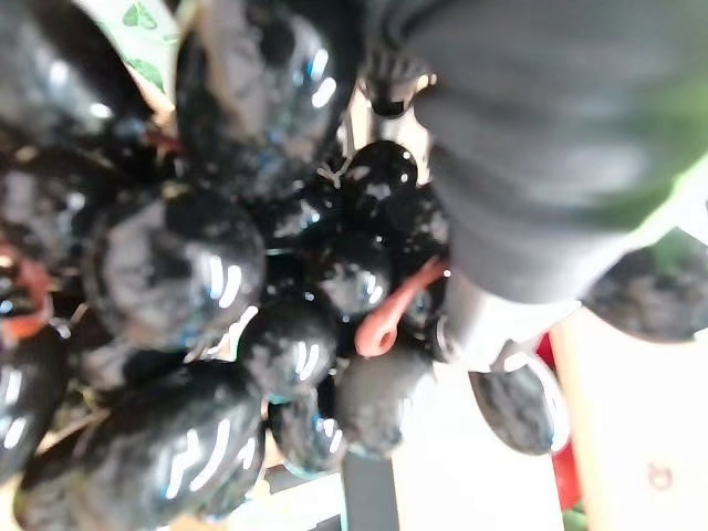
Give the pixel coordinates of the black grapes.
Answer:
[221, 277]

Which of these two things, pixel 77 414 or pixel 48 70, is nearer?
pixel 48 70

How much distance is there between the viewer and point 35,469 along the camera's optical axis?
0.066 metres

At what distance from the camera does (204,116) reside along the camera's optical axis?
52mm

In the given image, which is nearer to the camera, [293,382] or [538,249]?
[538,249]

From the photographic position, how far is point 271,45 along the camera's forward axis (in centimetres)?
4.5

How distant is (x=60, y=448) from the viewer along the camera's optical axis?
67mm

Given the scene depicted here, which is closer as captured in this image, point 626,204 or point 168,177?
point 626,204

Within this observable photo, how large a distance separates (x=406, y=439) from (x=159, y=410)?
52 millimetres

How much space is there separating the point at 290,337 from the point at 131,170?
44 millimetres

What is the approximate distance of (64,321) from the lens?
7.1 cm

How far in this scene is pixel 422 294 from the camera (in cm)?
7.7

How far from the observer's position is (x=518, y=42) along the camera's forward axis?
3.7 cm

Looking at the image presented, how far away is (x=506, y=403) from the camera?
0.087 m

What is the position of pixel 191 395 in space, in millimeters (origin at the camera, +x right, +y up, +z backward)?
(-33, -21, -67)

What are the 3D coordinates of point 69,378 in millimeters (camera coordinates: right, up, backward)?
(-59, -19, -70)

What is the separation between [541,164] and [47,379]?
0.090m
